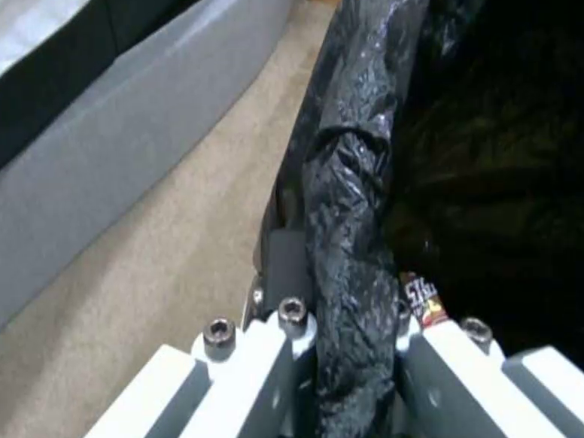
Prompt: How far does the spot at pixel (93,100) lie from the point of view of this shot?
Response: Around 51.0 centimeters.

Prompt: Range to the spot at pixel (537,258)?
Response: The depth is 22.9 centimeters.

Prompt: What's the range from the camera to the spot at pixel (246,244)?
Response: The depth is 62.5 centimeters.

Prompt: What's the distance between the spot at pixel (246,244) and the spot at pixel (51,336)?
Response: Just about 30.6 centimeters.

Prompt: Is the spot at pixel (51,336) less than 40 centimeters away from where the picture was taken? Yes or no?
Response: no

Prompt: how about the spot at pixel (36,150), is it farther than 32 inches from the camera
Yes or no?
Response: no

